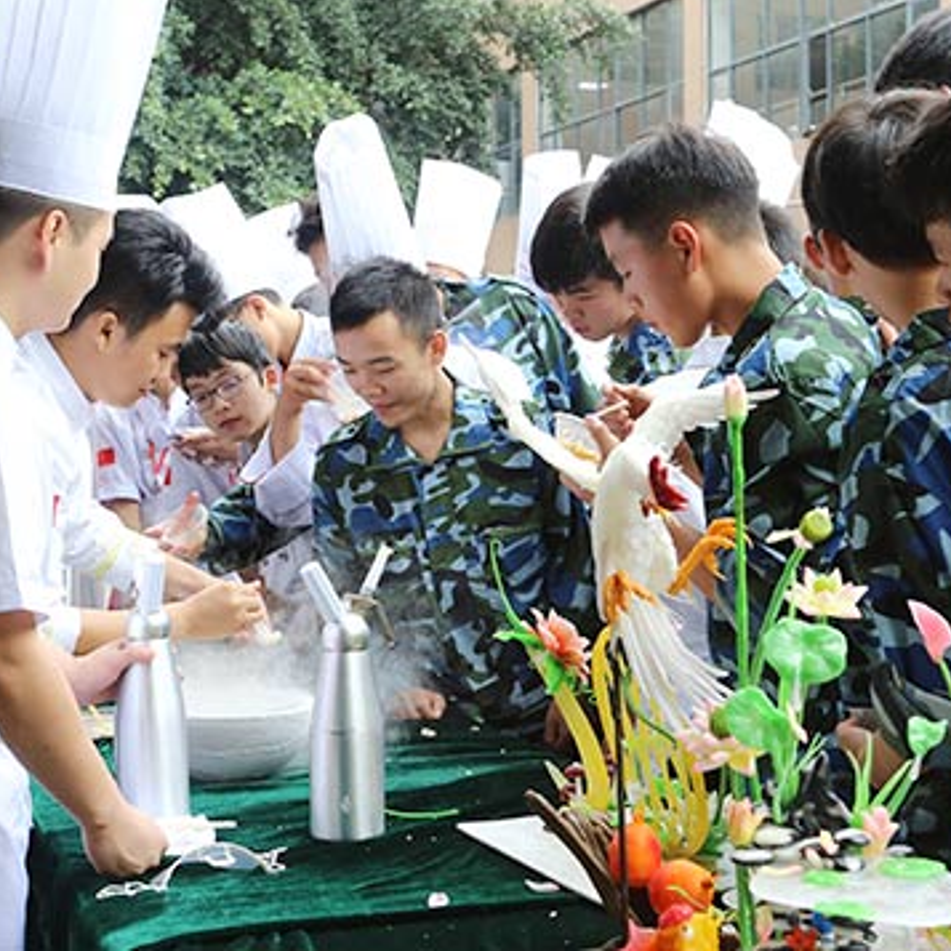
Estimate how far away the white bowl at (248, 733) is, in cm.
182.8
